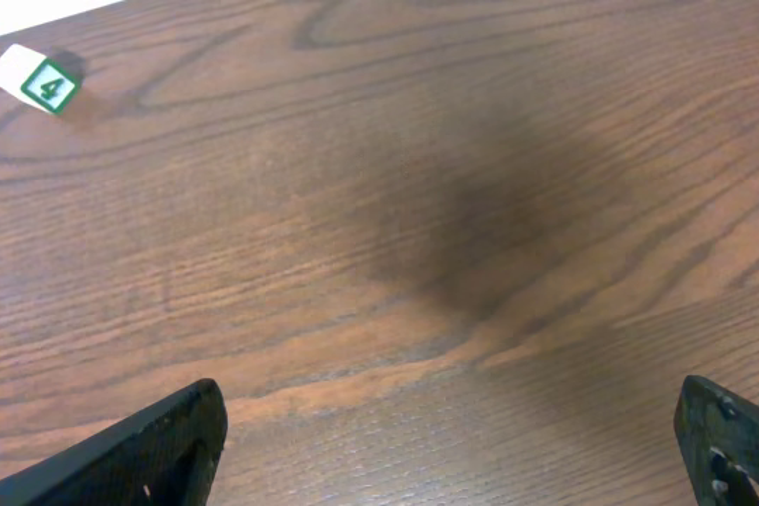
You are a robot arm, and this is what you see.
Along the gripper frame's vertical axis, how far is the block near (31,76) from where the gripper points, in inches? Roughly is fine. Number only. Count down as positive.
-2
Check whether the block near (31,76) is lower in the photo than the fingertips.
no
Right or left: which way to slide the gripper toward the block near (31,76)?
left
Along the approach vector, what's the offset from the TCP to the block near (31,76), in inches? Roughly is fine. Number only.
10
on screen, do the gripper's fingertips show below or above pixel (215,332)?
below
